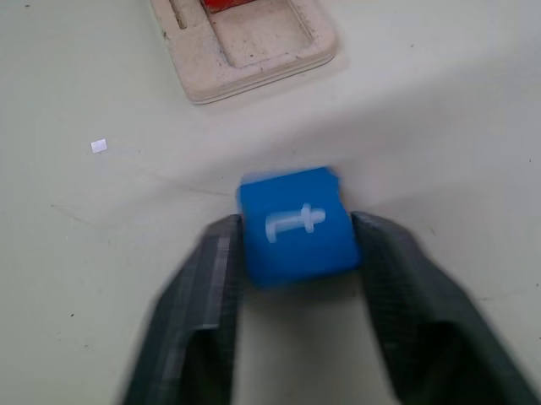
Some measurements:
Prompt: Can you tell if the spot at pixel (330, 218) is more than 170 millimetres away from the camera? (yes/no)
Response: No

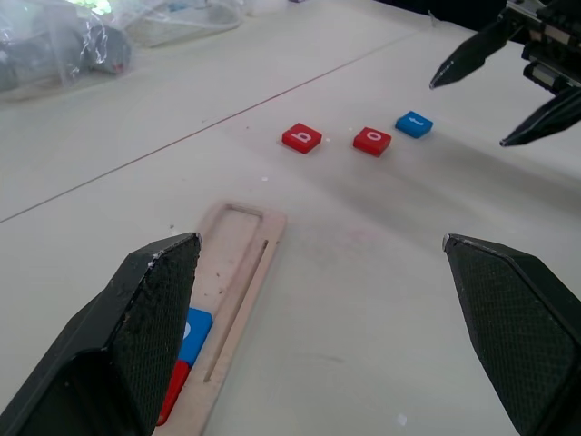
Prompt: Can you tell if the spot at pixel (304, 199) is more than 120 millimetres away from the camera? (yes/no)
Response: Yes

